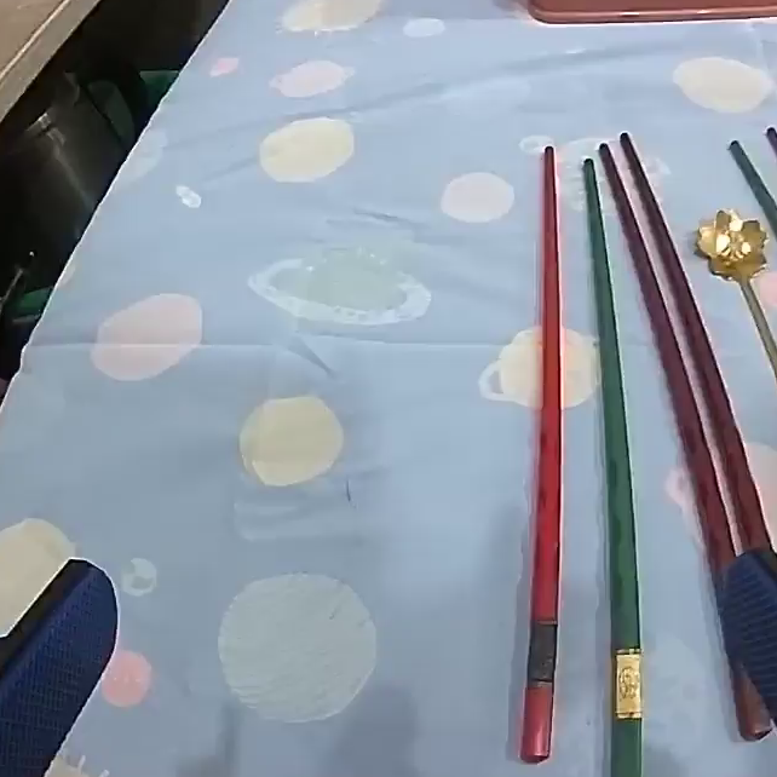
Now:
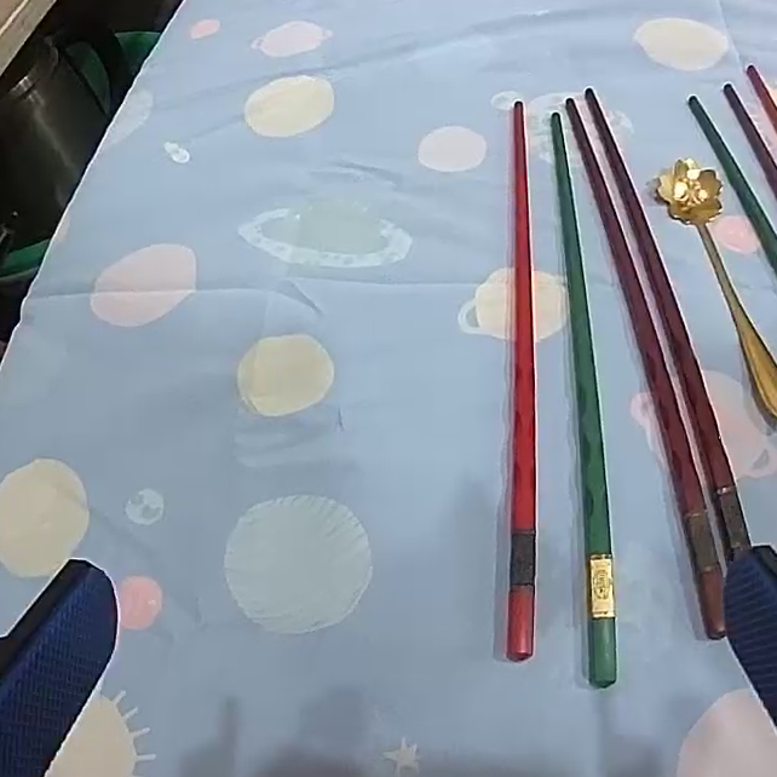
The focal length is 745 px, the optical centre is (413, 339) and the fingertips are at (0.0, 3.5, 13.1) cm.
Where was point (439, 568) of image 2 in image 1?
[451, 657]
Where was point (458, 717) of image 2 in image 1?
out of view
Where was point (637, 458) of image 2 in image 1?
[671, 540]
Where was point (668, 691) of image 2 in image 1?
out of view
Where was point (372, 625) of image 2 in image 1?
[375, 714]
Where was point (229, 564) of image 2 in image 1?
[223, 644]
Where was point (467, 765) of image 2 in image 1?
out of view
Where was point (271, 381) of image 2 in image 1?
[275, 447]
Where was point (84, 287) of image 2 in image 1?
[85, 336]
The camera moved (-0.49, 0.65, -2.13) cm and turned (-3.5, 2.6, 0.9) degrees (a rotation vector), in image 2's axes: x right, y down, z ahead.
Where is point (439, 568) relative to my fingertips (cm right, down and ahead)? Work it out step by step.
In image 1: (451, 657)
Lens distortion: too large to triangulate
Depth by eye ≈ 22.0 cm
Right of the camera ≈ 0.8 cm
Down from the camera ≈ 7.0 cm
From the fingertips = (right, down, depth) - fingertips = (0.8, 7.0, 22.0) - (0.0, 3.5, 13.1) = (0.8, 3.5, 8.9) cm
If I closed now, would that point be between the fingertips? no
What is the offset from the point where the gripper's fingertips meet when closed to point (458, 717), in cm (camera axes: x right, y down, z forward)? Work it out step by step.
In image 1: out of view, so can't triangulate
Depth by eye ≈ 19.4 cm
Right of the camera ≈ 1.3 cm
Down from the camera ≈ 10.8 cm
From the fingertips = (right, down, depth) - fingertips = (1.3, 10.8, 19.4) - (0.0, 3.5, 13.1) = (1.3, 7.3, 6.3) cm
If I closed now, would that point be between the fingertips? no
